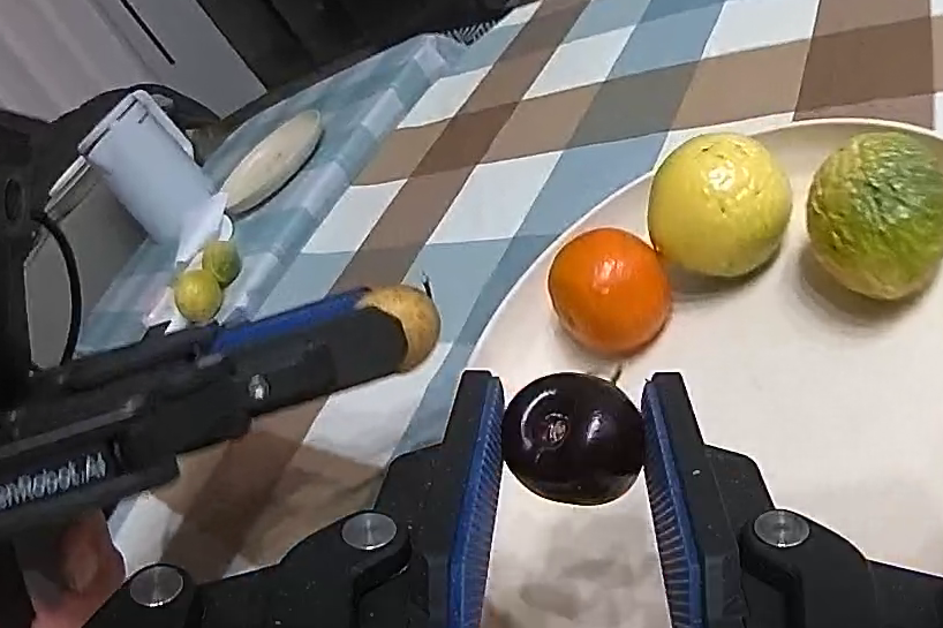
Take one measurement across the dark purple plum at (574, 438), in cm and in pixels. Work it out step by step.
Real span ≈ 2.2 cm
Endpoints: (574, 372), (574, 505)
Apparent span = 505 - 372 = 133 px
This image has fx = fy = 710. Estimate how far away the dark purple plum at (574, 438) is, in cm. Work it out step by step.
Distance = focal length · real span / apparent span = 710 · 2.2 / 133 = 11.7 cm
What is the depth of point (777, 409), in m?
0.200
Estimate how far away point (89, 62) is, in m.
2.858
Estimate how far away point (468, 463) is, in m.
0.093
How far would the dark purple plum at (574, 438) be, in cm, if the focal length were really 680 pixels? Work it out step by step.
Distance = focal length · real span / apparent span = 680 · 2.2 / 133 = 11.2 cm
